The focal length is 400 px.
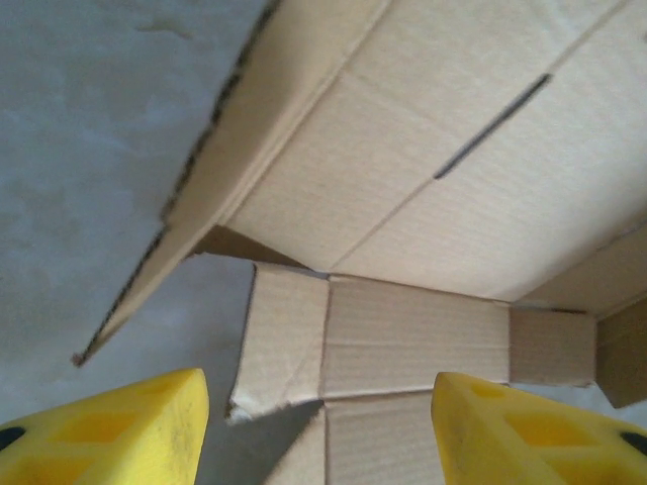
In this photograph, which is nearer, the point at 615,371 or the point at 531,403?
the point at 531,403

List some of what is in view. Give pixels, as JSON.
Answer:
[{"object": "slotted panel", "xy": [425, 172]}]

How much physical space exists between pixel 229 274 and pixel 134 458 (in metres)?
0.14

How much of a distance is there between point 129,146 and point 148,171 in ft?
0.05

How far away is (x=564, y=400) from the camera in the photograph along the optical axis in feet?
0.81

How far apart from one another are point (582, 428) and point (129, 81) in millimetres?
227

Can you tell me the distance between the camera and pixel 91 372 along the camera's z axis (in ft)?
0.54

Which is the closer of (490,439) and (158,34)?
(490,439)

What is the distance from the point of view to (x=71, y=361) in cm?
16.2

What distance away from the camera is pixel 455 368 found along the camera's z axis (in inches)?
7.96

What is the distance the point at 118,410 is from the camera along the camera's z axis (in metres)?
0.07

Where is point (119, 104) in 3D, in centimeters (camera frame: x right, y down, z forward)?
(-9.9, -7.1, 19.8)

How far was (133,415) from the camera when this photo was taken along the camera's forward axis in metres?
0.07

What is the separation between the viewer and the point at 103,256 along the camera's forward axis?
0.18 meters

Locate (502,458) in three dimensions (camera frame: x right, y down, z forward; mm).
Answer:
(29, 33, 61)

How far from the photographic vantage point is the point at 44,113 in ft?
0.60

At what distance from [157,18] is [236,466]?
0.23 m

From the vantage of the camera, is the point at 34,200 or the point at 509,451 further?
the point at 34,200
